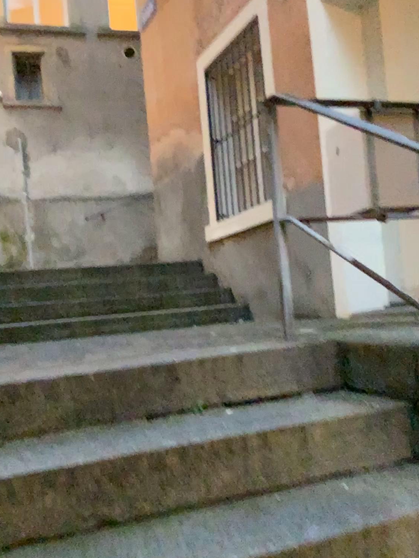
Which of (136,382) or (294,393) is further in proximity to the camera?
(294,393)

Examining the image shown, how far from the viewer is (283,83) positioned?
4.37 meters

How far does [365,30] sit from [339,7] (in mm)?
222

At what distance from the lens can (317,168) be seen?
4374mm

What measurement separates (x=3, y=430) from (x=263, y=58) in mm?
3771

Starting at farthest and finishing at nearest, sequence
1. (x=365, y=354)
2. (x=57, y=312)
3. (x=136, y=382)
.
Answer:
(x=57, y=312), (x=365, y=354), (x=136, y=382)

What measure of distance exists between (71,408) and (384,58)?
323 cm

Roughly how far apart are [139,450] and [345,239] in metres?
2.61

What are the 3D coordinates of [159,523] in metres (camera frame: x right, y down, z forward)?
(-0.12, 0.59, 1.43)

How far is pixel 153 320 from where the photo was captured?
4773mm

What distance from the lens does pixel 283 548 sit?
4.18 feet

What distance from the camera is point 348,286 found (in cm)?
370

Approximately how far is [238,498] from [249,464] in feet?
0.30

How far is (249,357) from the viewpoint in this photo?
6.36 feet

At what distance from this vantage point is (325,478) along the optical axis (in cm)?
167

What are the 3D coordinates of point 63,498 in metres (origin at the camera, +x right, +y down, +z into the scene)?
(-0.34, 0.51, 1.36)

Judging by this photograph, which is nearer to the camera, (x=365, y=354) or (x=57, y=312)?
(x=365, y=354)

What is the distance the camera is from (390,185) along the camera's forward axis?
2492 mm

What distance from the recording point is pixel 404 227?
3.70 metres

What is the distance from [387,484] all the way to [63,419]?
919mm

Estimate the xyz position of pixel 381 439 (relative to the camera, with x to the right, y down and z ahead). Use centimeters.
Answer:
(49, 46, 172)

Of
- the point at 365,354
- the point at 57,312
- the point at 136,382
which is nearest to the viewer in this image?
the point at 136,382

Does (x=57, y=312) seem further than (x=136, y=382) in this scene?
Yes
